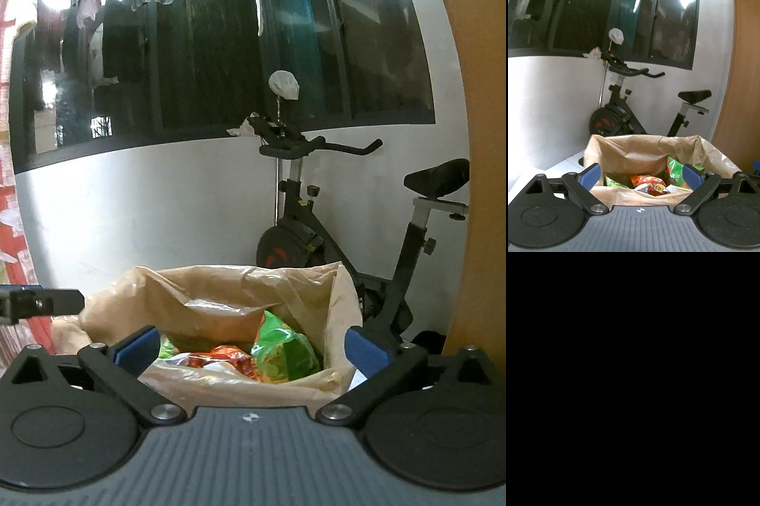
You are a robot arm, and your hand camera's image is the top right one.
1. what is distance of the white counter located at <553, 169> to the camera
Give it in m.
Its depth is about 1.199 m.
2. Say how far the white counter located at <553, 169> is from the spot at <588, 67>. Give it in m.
About 1.039 m, straight-line.
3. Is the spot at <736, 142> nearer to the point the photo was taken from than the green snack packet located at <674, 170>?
No
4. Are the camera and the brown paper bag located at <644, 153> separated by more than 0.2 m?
Yes
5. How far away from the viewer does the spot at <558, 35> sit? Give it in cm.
The depth is 98.6 cm.
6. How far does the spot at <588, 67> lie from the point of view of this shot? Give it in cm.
I'd say 130.9 cm.
